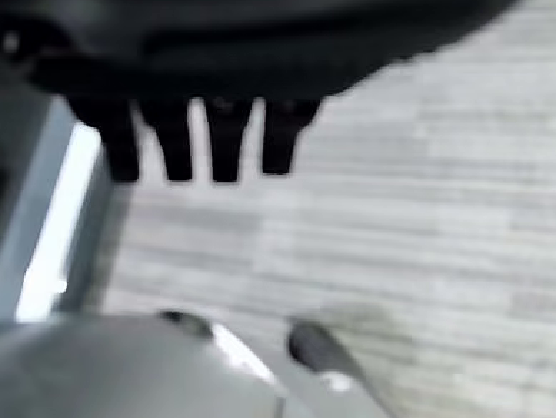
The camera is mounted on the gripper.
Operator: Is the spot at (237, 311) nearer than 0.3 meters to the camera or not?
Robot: No.
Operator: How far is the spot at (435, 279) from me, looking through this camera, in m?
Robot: 0.583
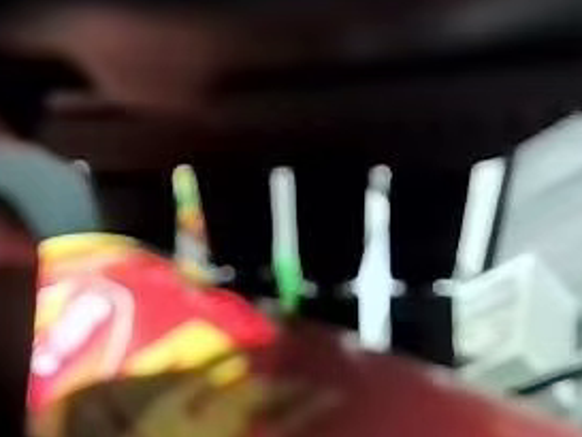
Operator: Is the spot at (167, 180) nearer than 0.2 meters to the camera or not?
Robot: Yes.
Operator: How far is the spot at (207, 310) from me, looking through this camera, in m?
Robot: 0.087
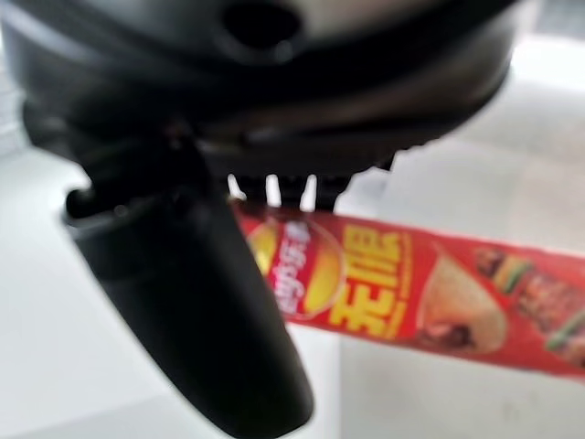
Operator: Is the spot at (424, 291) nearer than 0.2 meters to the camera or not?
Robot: Yes.
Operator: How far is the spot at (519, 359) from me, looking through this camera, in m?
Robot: 0.109
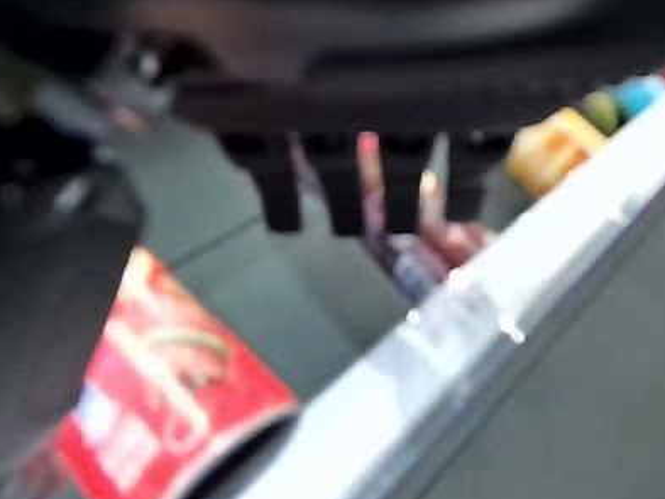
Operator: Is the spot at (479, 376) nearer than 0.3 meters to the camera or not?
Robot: Yes.
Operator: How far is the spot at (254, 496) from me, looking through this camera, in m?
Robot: 0.143
